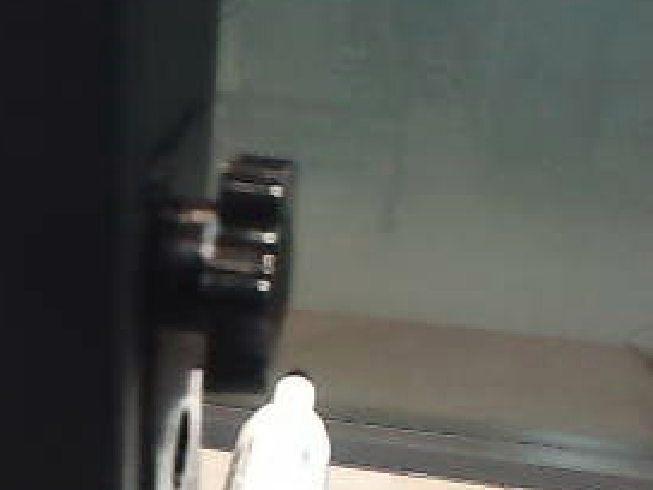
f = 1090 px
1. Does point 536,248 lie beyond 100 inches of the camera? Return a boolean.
false
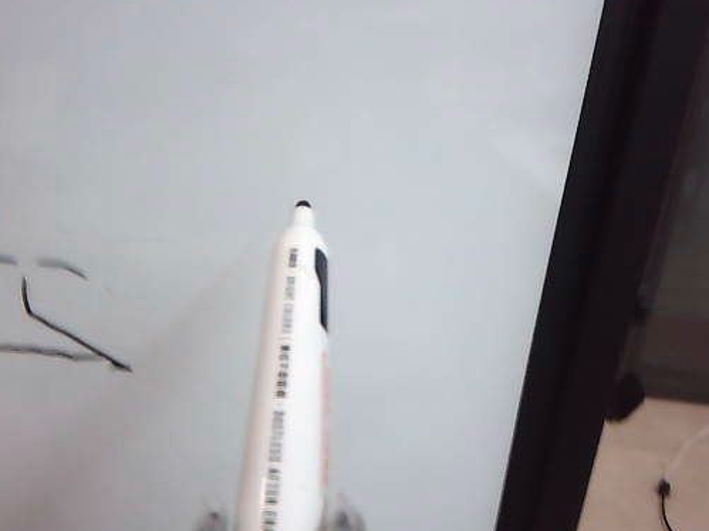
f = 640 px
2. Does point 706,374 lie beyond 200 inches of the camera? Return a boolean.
false
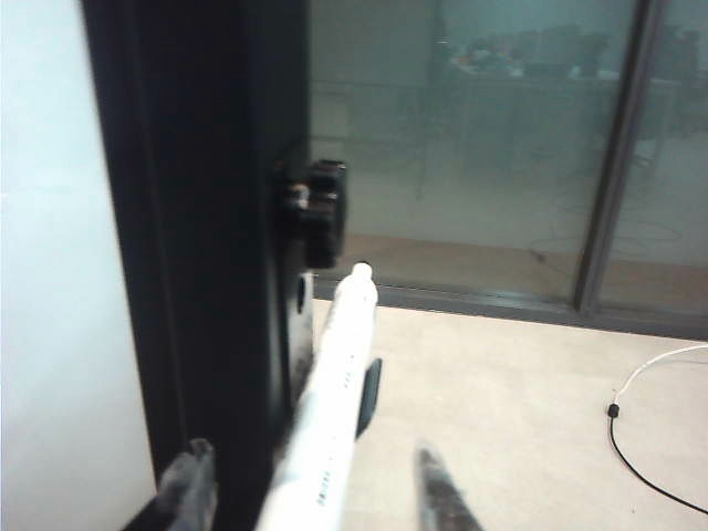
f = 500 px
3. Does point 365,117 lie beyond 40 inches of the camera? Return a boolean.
true
